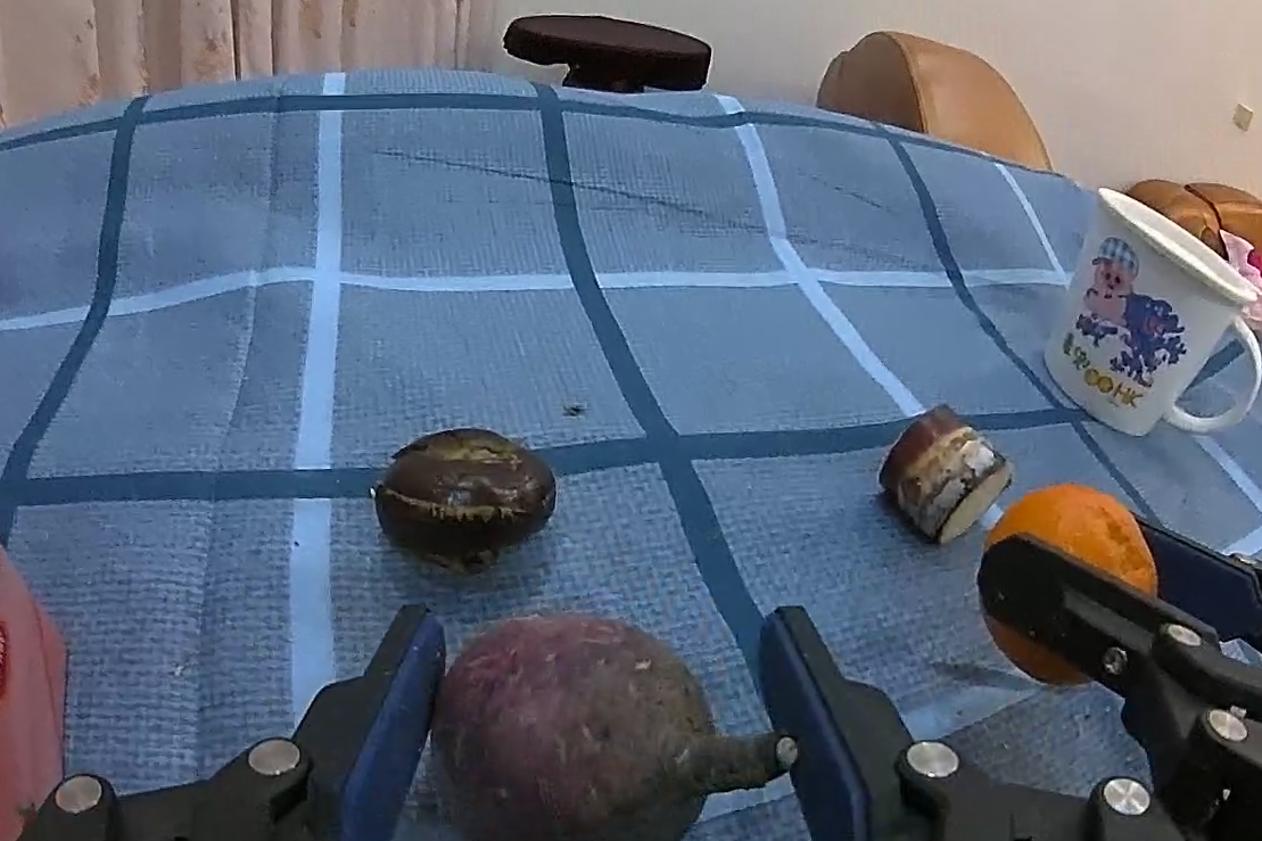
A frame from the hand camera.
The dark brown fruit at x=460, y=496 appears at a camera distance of 0.158 m.
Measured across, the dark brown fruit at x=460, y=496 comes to 0.038 m.
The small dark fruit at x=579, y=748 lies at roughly 0.085 m from the camera.
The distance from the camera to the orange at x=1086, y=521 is 0.121 m.
